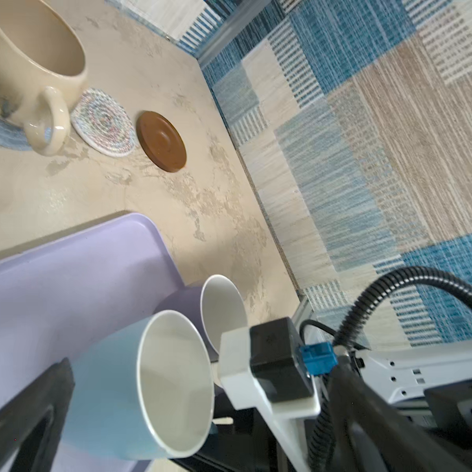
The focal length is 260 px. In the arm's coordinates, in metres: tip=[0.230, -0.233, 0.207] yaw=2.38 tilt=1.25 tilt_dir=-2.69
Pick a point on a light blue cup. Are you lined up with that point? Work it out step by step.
Light blue cup: pixel (165, 387)
Spot straight below the gripper: (11, 412)
Error right in the picture: about 0.090 m
Error up in the picture: about 0.016 m
Picture right, in the arm's axes = (cos(yaw), sin(yaw)) = (cos(2.38), sin(2.38)) = (-0.724, 0.690)
Picture up, in the arm's axes = (-sin(yaw), cos(yaw)) = (-0.690, -0.724)
Move = error right * picture right + error up * picture up = 0.090 * (-0.724, 0.690) + 0.016 * (-0.690, -0.724) = (-0.076, 0.051) m
Target = tip + move = (0.230, -0.233) + (-0.076, 0.051) = (0.154, -0.182) m
Distance to move = sqrt((-0.076)^2 + 0.051^2) = 0.092 m
Lined up (within 0.02 m)? 0.092 >= 0.02, so no
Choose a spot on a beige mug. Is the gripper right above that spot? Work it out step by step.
Beige mug: pixel (19, 54)
Spot straight below the gripper: (11, 412)
Error right in the picture: about -0.105 m (measured parallel to the ground, though from here the point appears right of the landing spot)
Error up in the picture: about 0.213 m
Picture right, in the arm's axes = (cos(yaw), sin(yaw)) = (cos(2.38), sin(2.38)) = (-0.724, 0.690)
Picture up, in the arm's axes = (-sin(yaw), cos(yaw)) = (-0.690, -0.724)
Move = error right * picture right + error up * picture up = -0.105 * (-0.724, 0.690) + 0.213 * (-0.690, -0.724) = (-0.071, -0.227) m
Target = tip + move = (0.230, -0.233) + (-0.071, -0.227) = (0.159, -0.460) m
Distance to move = sqrt((-0.071)^2 + (-0.227)^2) = 0.238 m
Lined up (within 0.02 m)? 0.238 >= 0.02, so no
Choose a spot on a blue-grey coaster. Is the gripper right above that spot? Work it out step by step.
Blue-grey coaster: pixel (6, 135)
Spot straight below the gripper: (11, 412)
Error right in the picture: about -0.090 m
Error up in the picture: about 0.219 m
Picture right, in the arm's axes = (cos(yaw), sin(yaw)) = (cos(2.38), sin(2.38)) = (-0.724, 0.690)
Picture up, in the arm's axes = (-sin(yaw), cos(yaw)) = (-0.690, -0.724)
Move = error right * picture right + error up * picture up = -0.090 * (-0.724, 0.690) + 0.219 * (-0.690, -0.724) = (-0.086, -0.221) m
Target = tip + move = (0.230, -0.233) + (-0.086, -0.221) = (0.144, -0.454) m
Distance to move = sqrt((-0.086)^2 + (-0.221)^2) = 0.237 m
Lined up (within 0.02 m)? 0.237 >= 0.02, so no
